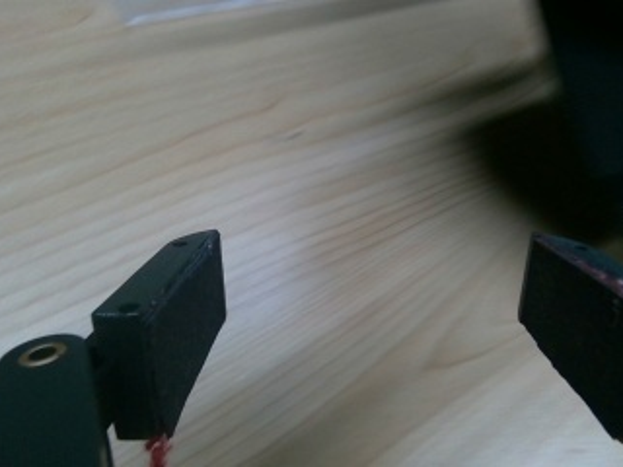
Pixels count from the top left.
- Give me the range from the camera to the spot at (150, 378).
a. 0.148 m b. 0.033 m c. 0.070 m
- c. 0.070 m
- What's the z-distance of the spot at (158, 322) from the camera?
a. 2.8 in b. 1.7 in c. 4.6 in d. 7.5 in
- a. 2.8 in
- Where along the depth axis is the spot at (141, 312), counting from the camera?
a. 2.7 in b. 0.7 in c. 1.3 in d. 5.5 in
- a. 2.7 in
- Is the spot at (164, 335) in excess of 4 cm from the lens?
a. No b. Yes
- b. Yes
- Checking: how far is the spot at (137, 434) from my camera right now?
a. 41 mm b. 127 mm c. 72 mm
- c. 72 mm
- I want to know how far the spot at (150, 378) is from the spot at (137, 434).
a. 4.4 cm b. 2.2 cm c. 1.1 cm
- c. 1.1 cm
